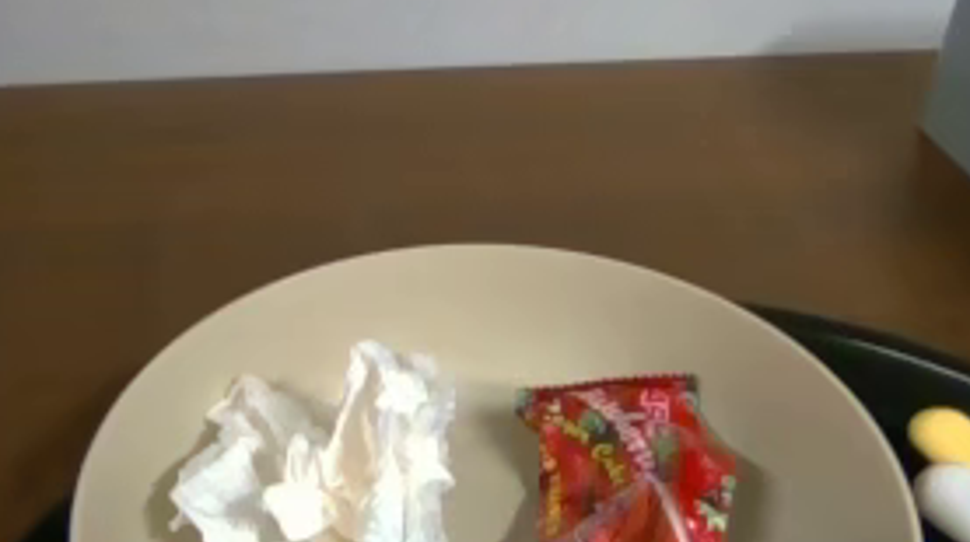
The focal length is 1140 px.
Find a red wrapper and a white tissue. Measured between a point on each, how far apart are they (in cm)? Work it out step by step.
Red wrapper: at (639, 473), depth: about 29.9 cm
White tissue: at (302, 498), depth: about 28.3 cm
Gap across the image: about 8.6 cm
Depth gap = 29.9 - 28.3 = 1.6 cm
Straight-line distance = sqrt(gap across the image^2 + depth gap^2) = sqrt(8.6^2 + 1.6^2) = 8.7 cm
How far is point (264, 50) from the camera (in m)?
0.625
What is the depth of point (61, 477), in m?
0.349
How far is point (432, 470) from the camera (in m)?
0.288
